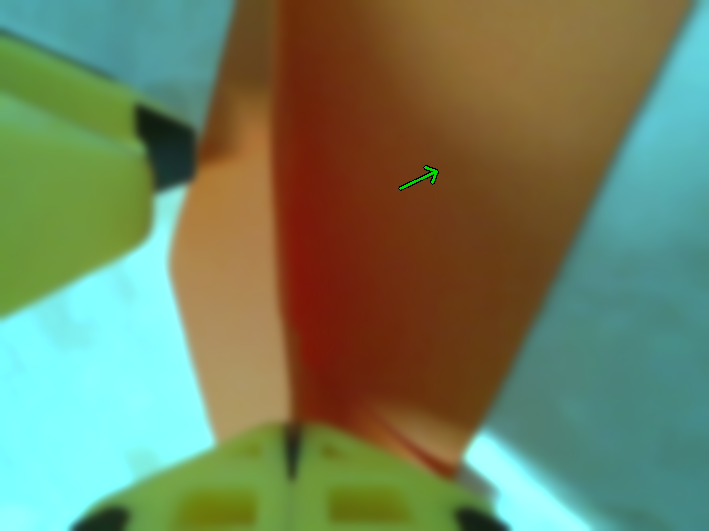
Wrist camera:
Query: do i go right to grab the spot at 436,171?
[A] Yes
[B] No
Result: [A] Yes
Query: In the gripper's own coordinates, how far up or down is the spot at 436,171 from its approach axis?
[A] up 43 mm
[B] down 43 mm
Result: [A] up 43 mm
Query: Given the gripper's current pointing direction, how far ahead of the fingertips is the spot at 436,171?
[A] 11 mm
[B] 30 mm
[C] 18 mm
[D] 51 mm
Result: [B] 30 mm
